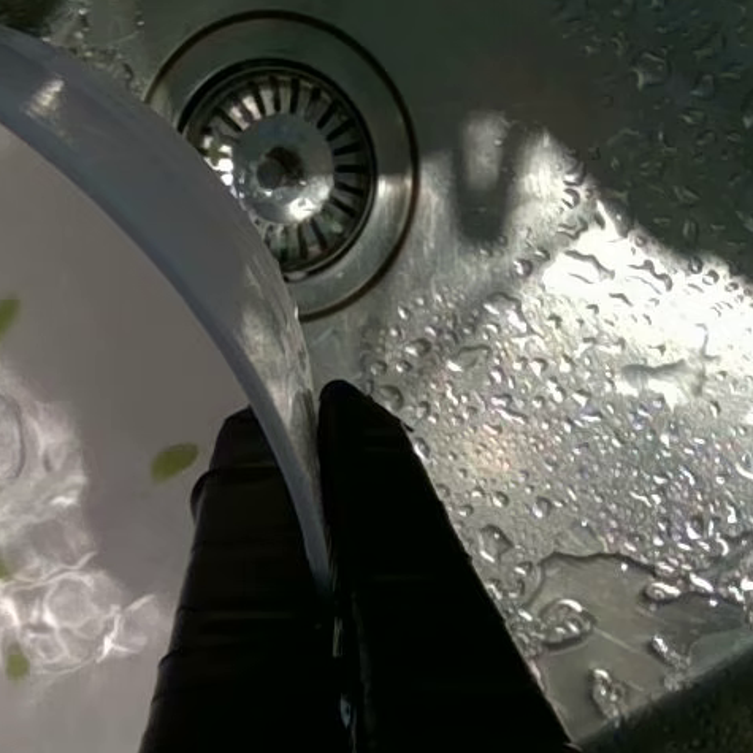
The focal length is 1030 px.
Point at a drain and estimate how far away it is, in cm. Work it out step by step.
Pixel: (271, 94)
Edges: (220, 23), (388, 260)
Span in pixels = sqrt((388 - 220)^2 + (260 - 23)^2) = 291 px
Actual span ≈ 10.5 cm
Depth = focal length * actual span / span in pixels = 1030 * 10.5 / 291 = 37.2 cm
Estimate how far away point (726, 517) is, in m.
0.376
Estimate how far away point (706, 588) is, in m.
0.389
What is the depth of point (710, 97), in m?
0.323
